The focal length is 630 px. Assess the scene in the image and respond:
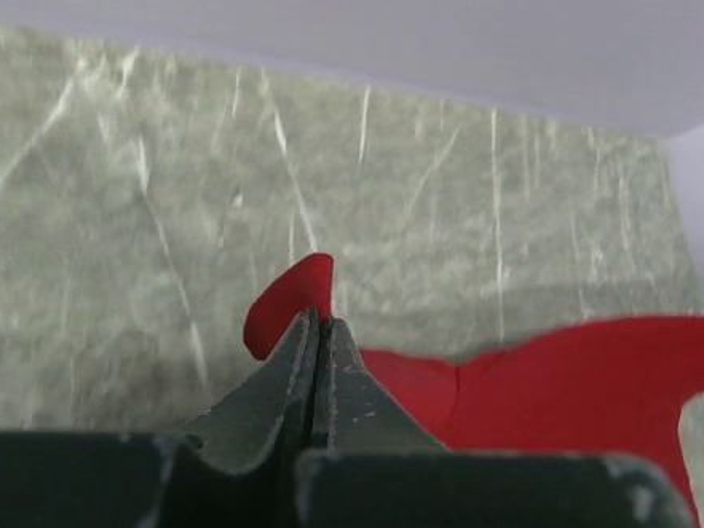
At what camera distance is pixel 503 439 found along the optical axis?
442 mm

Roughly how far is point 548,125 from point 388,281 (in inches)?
11.27

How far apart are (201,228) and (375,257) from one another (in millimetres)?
131

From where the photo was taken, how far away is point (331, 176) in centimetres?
43.4

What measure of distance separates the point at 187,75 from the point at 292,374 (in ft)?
1.054

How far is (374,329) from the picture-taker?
42.6 centimetres

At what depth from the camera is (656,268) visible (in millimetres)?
691

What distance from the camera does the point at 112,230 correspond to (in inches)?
13.09

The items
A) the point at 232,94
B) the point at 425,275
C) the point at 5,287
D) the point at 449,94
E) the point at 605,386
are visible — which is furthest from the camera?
the point at 449,94

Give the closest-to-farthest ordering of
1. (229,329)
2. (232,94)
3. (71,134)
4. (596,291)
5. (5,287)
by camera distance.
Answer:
1. (5,287)
2. (71,134)
3. (229,329)
4. (232,94)
5. (596,291)

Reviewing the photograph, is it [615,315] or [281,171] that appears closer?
[281,171]

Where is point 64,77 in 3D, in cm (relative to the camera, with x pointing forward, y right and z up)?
(33.5, -15.6, 10.1)

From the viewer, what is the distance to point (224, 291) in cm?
36.4

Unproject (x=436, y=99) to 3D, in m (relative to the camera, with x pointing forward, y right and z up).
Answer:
(0.523, 0.071, 0.138)

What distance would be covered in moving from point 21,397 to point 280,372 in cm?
23.6

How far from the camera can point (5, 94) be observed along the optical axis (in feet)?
1.030

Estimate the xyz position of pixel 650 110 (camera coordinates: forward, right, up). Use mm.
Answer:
(670, 322, 166)

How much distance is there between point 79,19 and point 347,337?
0.980 feet

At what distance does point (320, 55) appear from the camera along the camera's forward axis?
0.433m

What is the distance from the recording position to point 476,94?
0.546 meters

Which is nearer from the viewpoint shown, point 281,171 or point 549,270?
point 281,171

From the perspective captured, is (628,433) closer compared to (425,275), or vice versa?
(425,275)

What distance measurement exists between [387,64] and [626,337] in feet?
0.953
